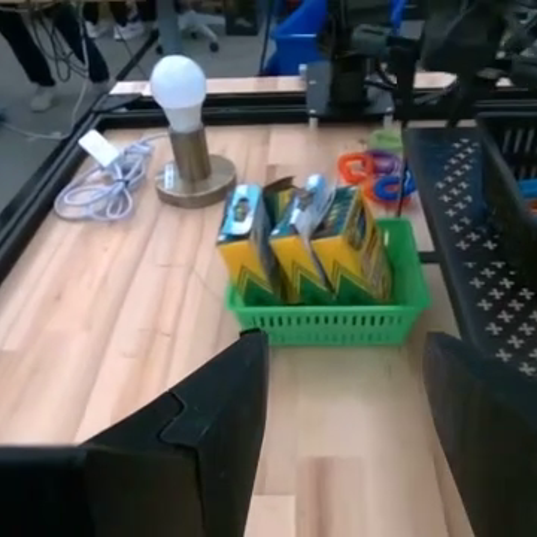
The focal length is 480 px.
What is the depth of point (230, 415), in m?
0.07
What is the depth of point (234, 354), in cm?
9.3
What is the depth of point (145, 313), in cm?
43.8
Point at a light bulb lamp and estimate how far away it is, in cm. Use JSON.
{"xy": [197, 181], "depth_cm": 56.5}
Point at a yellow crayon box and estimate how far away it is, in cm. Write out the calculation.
Pixel: (243, 246)
Edge pixels: (235, 187), (255, 305)
Span in the image = √((255 - 235)² + (305 - 187)²) = 120 px
Physical span ≈ 9.6 cm
Distance = focal length · physical span / span in the image = 480 · 9.6 / 120 = 38.4 cm
